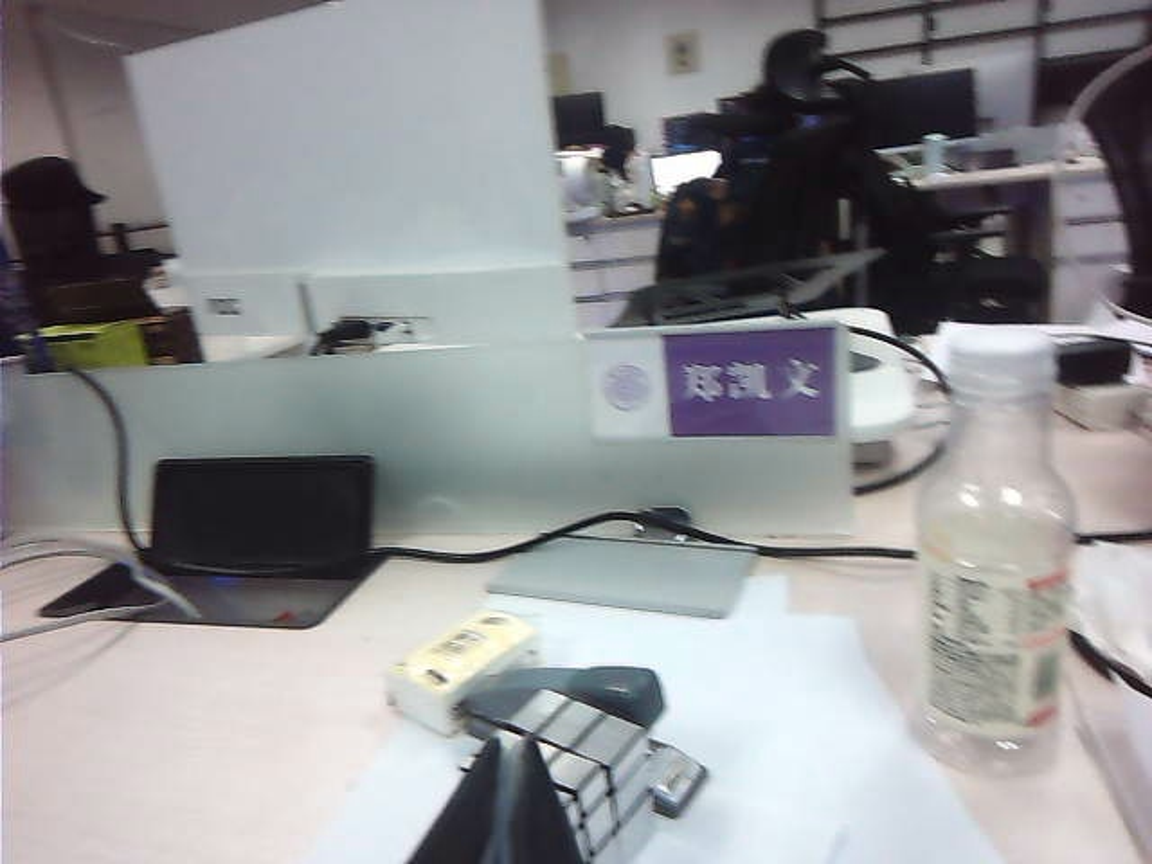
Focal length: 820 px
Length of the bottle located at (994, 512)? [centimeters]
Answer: Around 20.4 centimetres.
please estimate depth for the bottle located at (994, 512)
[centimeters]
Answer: Around 34.7 centimetres.
